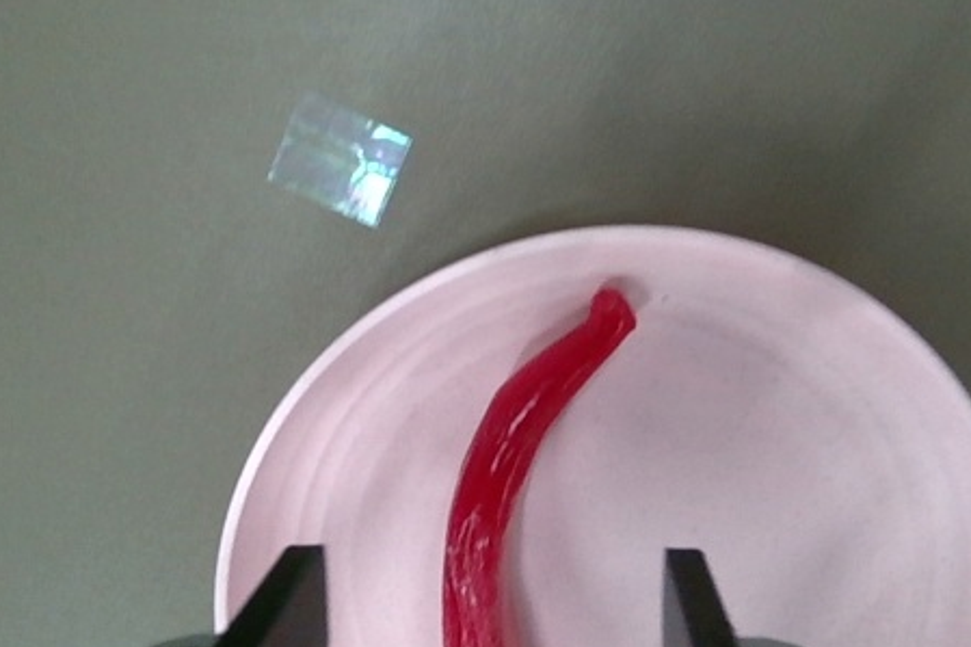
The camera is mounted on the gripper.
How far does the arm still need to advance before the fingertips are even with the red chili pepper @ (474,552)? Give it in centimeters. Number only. 4.0
